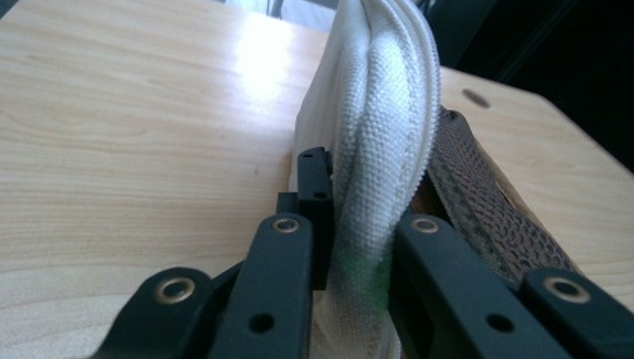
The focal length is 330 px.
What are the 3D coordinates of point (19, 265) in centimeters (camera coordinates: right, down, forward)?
(-12.9, 3.7, 14.1)

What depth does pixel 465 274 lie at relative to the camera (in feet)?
0.199

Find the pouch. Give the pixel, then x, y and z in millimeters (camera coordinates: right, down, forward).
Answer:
(381,112), at (16, -17, 83)

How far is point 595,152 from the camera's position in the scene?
54.5 cm

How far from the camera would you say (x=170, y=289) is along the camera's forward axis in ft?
0.194

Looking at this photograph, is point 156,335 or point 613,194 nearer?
point 156,335

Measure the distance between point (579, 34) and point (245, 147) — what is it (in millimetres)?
1368

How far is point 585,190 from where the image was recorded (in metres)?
0.424

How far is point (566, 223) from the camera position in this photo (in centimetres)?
34.3

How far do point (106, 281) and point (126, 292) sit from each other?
1.1 centimetres

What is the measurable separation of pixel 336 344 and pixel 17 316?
0.129 meters

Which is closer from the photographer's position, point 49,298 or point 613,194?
point 49,298

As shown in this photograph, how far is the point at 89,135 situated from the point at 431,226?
21.2 centimetres

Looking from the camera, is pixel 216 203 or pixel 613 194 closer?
pixel 216 203

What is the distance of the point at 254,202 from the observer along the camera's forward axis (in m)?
0.213

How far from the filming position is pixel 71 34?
0.869 feet

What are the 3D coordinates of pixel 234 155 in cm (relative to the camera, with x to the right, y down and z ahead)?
(-5.9, -1.7, 23.5)

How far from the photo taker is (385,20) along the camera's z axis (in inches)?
3.82
